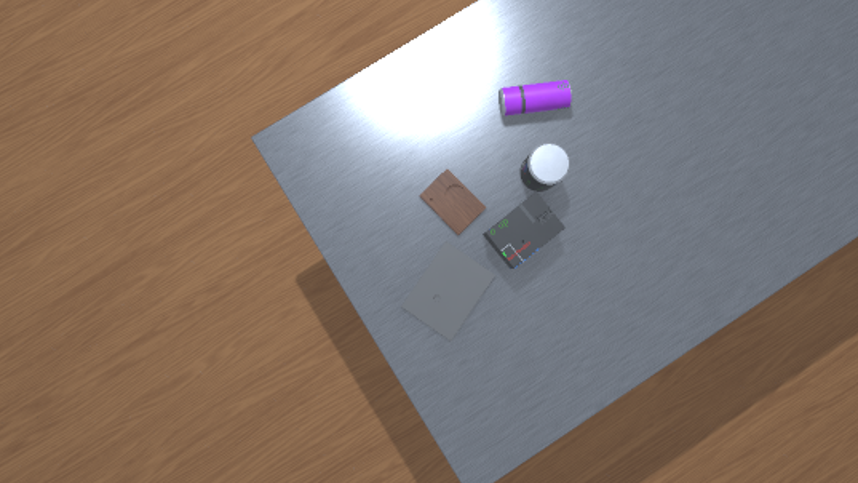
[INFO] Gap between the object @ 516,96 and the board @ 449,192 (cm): 14.6
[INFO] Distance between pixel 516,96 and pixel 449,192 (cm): 21.8
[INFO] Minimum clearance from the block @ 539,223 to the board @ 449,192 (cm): 3.1
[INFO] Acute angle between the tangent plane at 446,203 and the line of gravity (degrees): 83
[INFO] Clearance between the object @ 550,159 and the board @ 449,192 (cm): 8.6
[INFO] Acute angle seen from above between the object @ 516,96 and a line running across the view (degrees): 7
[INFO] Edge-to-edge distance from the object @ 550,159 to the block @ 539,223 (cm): 1.2
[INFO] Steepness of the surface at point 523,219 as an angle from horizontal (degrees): 0
